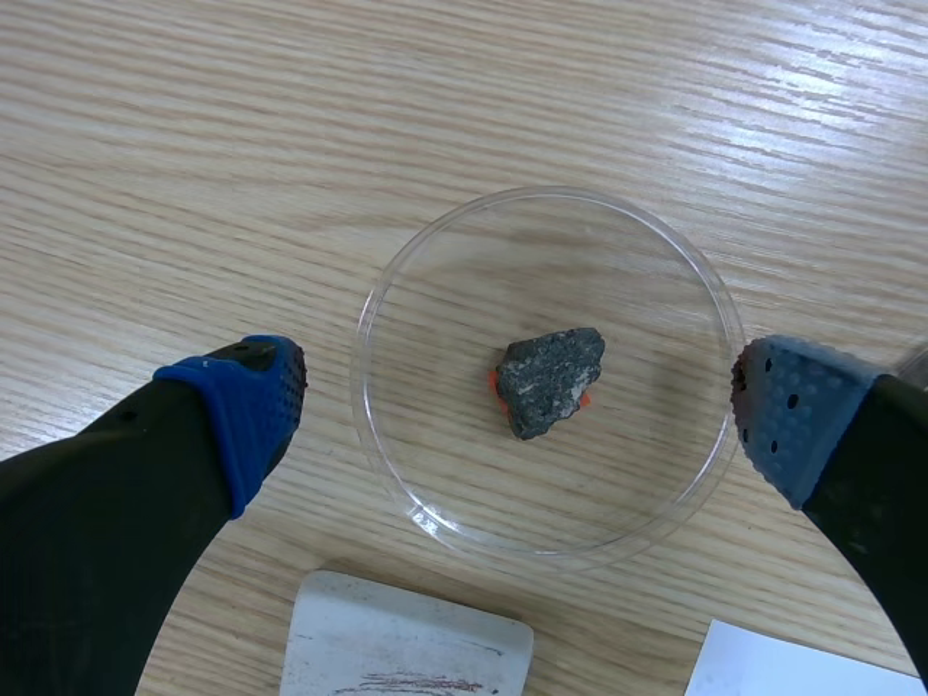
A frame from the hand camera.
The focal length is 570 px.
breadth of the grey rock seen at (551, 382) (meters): 0.028
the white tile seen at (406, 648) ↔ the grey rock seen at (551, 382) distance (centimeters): 7.9
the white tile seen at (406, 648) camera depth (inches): 5.7
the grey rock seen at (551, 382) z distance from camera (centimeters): 13.1
